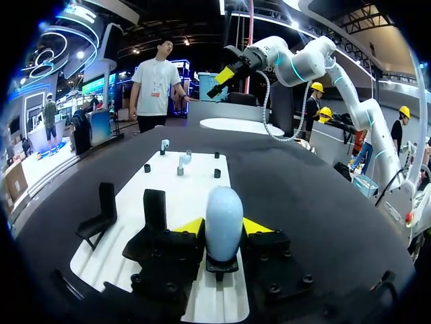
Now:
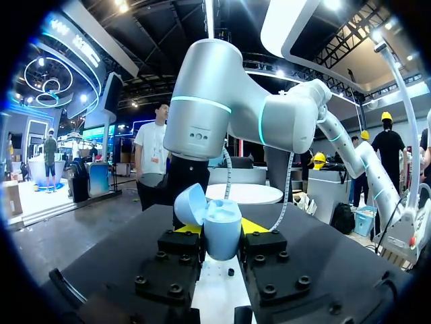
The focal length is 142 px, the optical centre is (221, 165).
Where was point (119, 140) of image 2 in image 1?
[120, 86]
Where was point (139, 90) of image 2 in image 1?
[141, 36]
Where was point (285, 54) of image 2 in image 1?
[303, 8]
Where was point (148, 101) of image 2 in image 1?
[151, 46]
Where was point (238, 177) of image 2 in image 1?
[239, 112]
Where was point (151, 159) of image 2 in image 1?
[152, 94]
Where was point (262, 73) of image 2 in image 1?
[275, 22]
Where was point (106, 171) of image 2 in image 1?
[107, 118]
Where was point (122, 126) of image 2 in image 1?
[124, 73]
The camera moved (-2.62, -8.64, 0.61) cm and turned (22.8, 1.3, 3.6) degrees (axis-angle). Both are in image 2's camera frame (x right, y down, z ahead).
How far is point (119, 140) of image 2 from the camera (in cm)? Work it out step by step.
In image 1: (120, 86)
Lens distortion: too large to triangulate
Depth by eye ~ 498.8 cm
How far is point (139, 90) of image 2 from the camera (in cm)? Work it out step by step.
In image 1: (141, 36)
Lens distortion: too large to triangulate
Depth by eye ~ 489.1 cm
